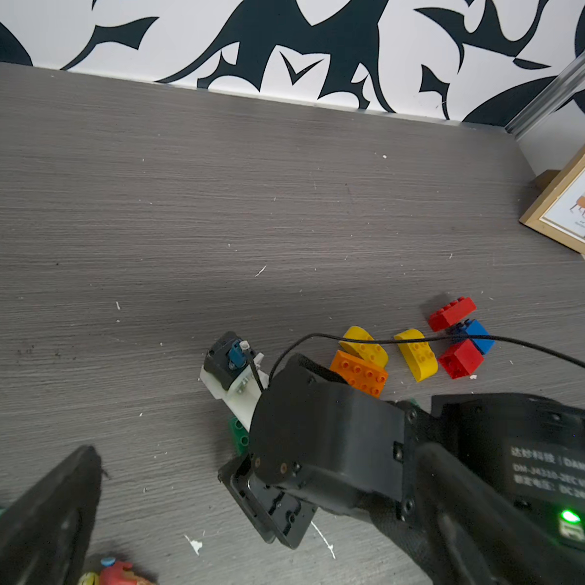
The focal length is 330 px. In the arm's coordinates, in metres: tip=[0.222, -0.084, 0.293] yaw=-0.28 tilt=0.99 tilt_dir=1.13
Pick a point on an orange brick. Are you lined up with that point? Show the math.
Orange brick: pixel (365, 376)
Spot straight below the gripper: (187, 470)
Offset right in the image ≈ 0.201 m
Offset up in the image ≈ 0.093 m
Image right, in the arm's axes = (cos(yaw), sin(yaw)) = (cos(-0.28), sin(-0.28)) = (0.961, -0.276)
Image up, in the arm's axes = (-sin(yaw), cos(yaw)) = (0.276, 0.961)
Move = offset right × image right + offset up × image up = 0.201 × (0.961, -0.276) + 0.093 × (0.276, 0.961) = (0.219, 0.034) m
Target = tip + move = (0.222, -0.084) + (0.219, 0.034) = (0.441, -0.050) m
Distance to move = √(0.219² + 0.034²) = 0.222 m
Lined up (within 0.02 m)? 0.222 ≥ 0.02, so no
